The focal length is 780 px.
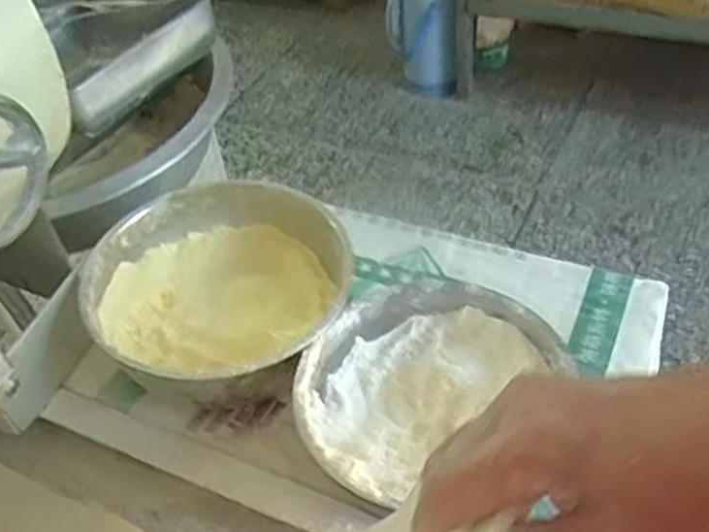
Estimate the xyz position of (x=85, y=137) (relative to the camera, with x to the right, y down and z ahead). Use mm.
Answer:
(-316, -151, 907)

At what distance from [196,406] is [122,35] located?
2.241 feet

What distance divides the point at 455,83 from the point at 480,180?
0.351 m

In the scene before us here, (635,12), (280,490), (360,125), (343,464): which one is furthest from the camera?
(360,125)

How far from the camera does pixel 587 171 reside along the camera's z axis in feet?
6.260

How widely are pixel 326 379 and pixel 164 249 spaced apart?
0.255 meters

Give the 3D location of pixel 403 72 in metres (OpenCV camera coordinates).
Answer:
(0.143, -0.559, 2.241)

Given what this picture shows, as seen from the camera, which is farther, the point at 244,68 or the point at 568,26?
the point at 244,68

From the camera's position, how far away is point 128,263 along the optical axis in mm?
799

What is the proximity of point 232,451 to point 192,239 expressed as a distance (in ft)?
0.838

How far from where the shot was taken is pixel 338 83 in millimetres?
2343

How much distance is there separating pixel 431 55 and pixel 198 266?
1.375 metres

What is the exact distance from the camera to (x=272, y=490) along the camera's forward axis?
2.126 ft

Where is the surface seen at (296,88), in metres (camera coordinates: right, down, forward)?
(-0.172, -0.522, 2.285)

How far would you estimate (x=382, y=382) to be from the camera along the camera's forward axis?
2.342 ft

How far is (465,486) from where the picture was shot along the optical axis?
26.4cm

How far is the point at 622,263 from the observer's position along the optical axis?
1734 millimetres

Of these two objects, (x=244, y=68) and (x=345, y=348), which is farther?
(x=244, y=68)

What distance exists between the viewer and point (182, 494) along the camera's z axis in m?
0.703

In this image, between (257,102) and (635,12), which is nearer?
(635,12)

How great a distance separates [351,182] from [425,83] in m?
0.420

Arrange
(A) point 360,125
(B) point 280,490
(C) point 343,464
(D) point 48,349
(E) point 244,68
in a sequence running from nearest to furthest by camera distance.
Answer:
(C) point 343,464 → (B) point 280,490 → (D) point 48,349 → (A) point 360,125 → (E) point 244,68

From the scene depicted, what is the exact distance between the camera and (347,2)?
2571mm
